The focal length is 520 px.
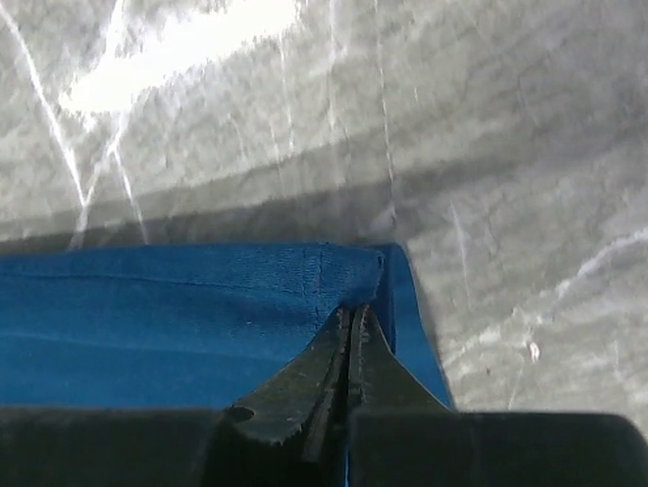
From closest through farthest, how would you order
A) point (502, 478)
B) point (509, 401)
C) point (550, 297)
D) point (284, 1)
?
point (502, 478)
point (284, 1)
point (550, 297)
point (509, 401)

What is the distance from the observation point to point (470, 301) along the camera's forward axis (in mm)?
196

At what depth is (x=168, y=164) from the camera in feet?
0.63

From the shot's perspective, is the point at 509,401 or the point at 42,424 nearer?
the point at 42,424

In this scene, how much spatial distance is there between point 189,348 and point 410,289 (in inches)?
3.99

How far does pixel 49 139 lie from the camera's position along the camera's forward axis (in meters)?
0.20

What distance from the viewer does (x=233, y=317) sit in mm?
218

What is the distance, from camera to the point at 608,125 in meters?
0.16

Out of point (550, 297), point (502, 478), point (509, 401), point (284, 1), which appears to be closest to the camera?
point (502, 478)

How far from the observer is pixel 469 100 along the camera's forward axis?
16.1cm

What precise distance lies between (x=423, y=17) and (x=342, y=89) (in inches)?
1.31

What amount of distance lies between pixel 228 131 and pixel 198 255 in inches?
2.07

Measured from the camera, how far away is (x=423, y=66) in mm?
159

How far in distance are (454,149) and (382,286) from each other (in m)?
0.06

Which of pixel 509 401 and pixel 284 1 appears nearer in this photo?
pixel 284 1

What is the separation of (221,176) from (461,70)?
0.09m

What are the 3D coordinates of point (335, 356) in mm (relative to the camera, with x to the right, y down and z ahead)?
(3, 23, 104)

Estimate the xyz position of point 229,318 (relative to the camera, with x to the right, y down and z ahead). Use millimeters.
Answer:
(-39, 31, 218)

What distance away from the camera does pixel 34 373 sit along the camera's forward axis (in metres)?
0.26

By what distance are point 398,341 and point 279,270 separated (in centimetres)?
5.6

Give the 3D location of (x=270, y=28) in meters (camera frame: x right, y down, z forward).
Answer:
(-0.016, -0.067, 0.163)

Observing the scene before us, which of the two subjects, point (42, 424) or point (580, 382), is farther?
point (580, 382)

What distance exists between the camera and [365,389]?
3.38 inches
